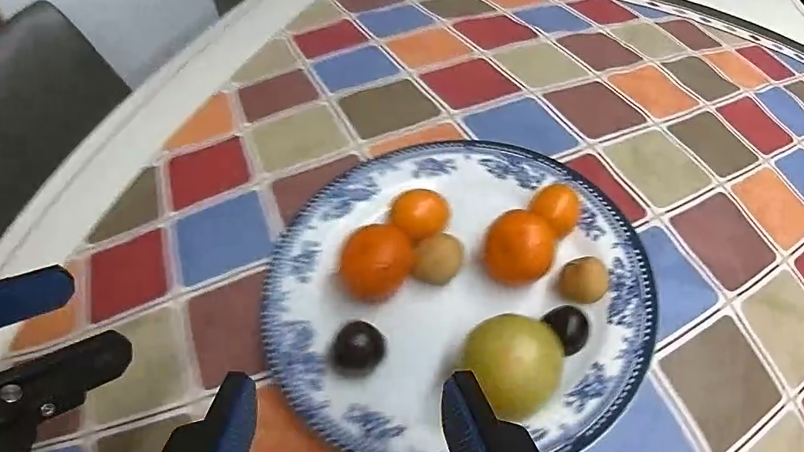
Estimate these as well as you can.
The small dark fruit at pixel (x=356, y=352) vs the orange at pixel (x=378, y=254): smaller in real life is the small dark fruit.
The plate at pixel (x=382, y=418) is placed, relative to the green fruit at pixel (x=515, y=355), to the left in this shot.
Moving the green fruit at pixel (x=515, y=355) over to the small dark fruit at pixel (x=356, y=352) requires a horizontal shift in the frame to the left.
To reach the green fruit at pixel (x=515, y=355), the orange at pixel (x=378, y=254) would have to move horizontally in the image, toward the right.
